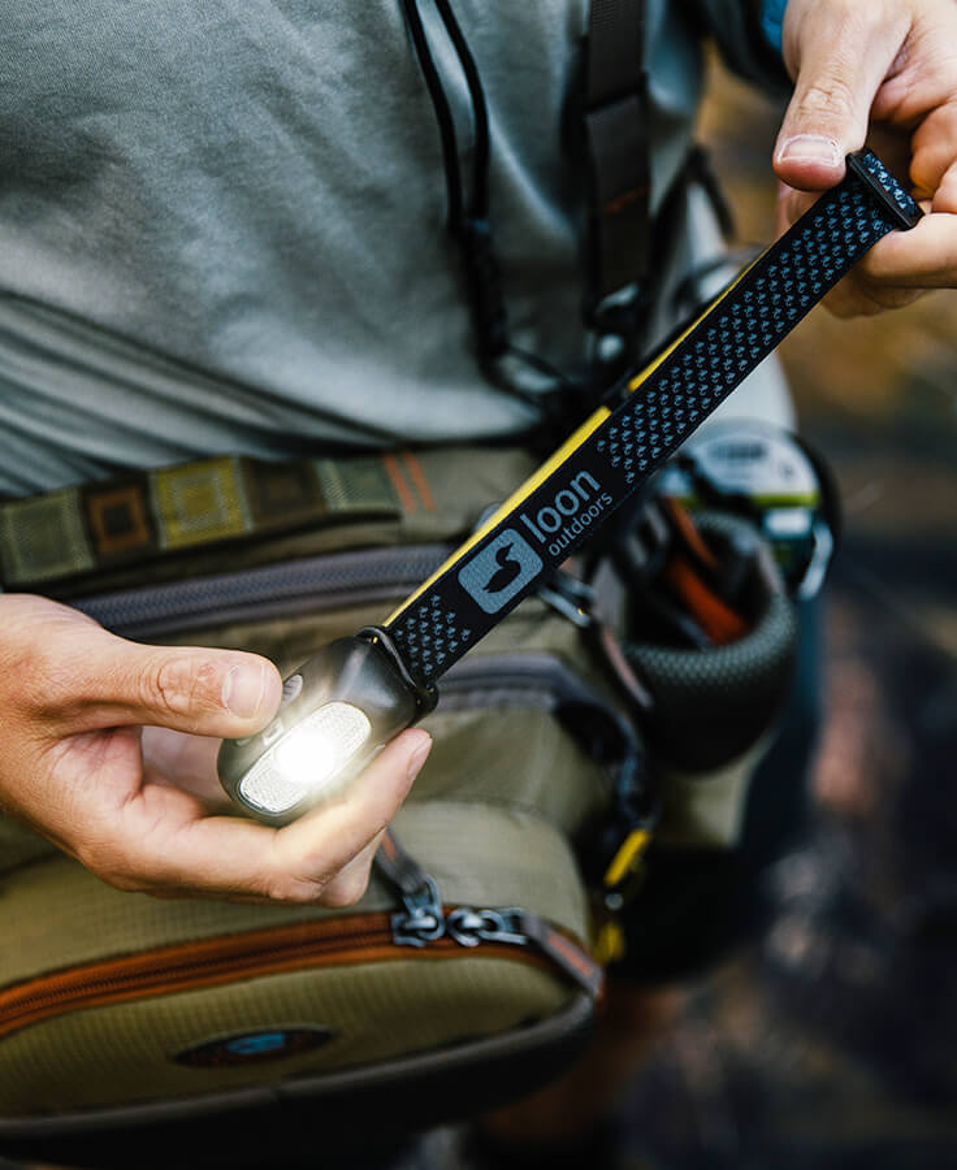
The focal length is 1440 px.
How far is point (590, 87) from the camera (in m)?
0.495
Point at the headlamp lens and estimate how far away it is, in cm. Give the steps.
Location: (307, 758)
Edge pixels: (249, 804), (364, 713)
Size in pixels = √((364 − 249)² + (804 − 713)²) = 147 px
Actual size ≈ 4.2 cm
Distance from the camera = focal length × actual size / size in pixels = 1440 × 4.2 / 147 = 41.1 cm
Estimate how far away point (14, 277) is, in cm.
46.2
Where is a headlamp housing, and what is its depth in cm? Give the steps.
Location: (321, 731)
Edge pixels: (238, 804), (394, 661)
Size in pixels = √((394 − 238)² + (804 − 661)²) = 212 px
Actual size ≈ 6.1 cm
Distance from the camera = focal length × actual size / size in pixels = 1440 × 6.1 / 212 = 41.4 cm
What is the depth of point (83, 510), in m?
0.509
